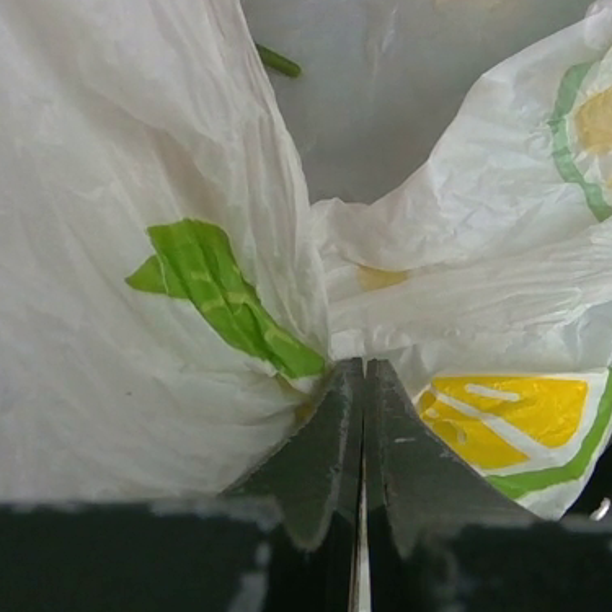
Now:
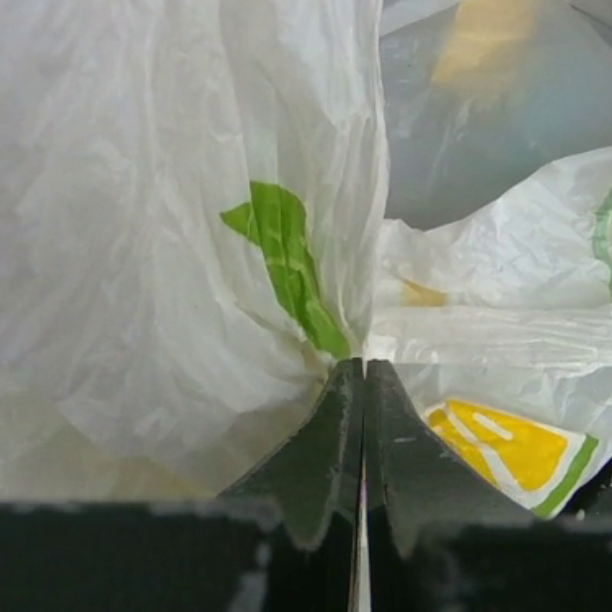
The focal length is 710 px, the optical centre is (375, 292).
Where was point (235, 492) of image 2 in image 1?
on the gripper
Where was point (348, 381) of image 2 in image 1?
on the gripper
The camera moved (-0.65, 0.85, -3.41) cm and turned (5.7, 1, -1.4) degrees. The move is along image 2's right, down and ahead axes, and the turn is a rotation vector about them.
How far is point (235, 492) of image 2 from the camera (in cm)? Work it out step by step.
Same point in image 1: it moves with the camera, so can't triangulate
Depth: about 8.2 cm
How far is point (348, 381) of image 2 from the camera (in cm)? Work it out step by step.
Same point in image 1: it moves with the camera, so can't triangulate
Depth: about 12.9 cm
